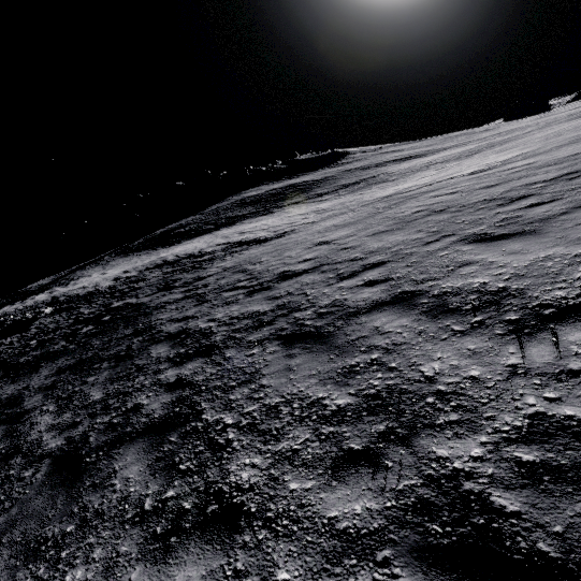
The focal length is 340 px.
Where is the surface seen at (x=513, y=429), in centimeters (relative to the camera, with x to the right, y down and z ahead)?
(177, 109, 291)

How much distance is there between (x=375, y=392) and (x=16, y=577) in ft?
14.1

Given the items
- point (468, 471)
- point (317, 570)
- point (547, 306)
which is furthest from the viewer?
point (547, 306)

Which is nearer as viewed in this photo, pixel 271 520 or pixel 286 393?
pixel 271 520

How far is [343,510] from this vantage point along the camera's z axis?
112 inches

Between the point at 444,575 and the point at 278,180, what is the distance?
69025mm

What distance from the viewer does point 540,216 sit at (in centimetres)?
683

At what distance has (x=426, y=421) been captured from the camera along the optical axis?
3.32 metres

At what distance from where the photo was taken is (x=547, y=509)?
2.33 m

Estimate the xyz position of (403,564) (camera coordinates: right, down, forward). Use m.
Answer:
(0.72, 1.75, 2.36)

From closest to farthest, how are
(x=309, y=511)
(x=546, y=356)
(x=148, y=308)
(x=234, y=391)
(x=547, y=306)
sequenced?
1. (x=309, y=511)
2. (x=546, y=356)
3. (x=547, y=306)
4. (x=234, y=391)
5. (x=148, y=308)

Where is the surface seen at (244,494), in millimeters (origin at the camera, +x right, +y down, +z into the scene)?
(-454, 1948, 3385)

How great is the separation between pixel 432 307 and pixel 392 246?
3781 millimetres

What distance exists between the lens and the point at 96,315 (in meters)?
16.7

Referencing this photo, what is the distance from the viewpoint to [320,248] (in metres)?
11.6

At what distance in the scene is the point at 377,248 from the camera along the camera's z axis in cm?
896

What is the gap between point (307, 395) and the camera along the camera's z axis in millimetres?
4409

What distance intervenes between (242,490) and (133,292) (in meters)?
17.4

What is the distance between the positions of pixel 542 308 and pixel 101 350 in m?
11.1

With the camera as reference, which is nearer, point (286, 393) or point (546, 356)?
point (546, 356)

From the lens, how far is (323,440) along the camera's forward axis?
11.8 feet

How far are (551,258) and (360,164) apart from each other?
186 feet

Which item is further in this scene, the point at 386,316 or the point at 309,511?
the point at 386,316
